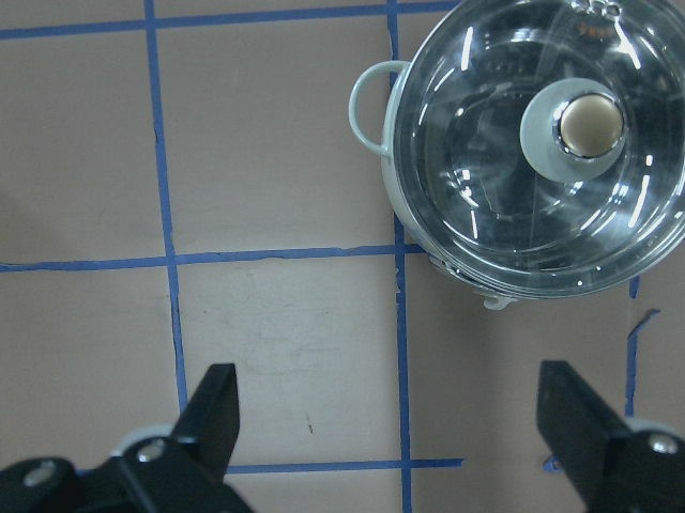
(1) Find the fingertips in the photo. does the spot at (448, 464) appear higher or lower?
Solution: Lower.
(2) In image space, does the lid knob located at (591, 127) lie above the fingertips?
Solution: Yes.
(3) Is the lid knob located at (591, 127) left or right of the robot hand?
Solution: Right.
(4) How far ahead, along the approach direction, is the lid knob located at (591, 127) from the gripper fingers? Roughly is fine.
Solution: 16 cm.
